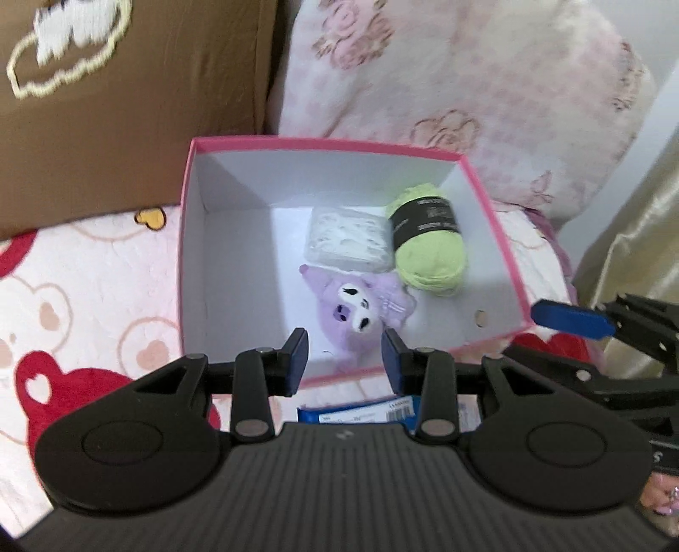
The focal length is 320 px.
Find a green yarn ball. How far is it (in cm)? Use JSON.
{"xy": [426, 244], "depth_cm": 31.2}
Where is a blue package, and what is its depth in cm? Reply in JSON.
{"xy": [360, 412], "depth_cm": 27.1}
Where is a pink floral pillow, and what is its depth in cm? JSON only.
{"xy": [466, 85], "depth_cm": 29.4}
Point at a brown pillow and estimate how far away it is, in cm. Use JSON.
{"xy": [127, 119], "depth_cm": 21.3}
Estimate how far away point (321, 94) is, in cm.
28.0
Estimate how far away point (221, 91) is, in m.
0.237
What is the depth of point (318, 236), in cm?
32.6
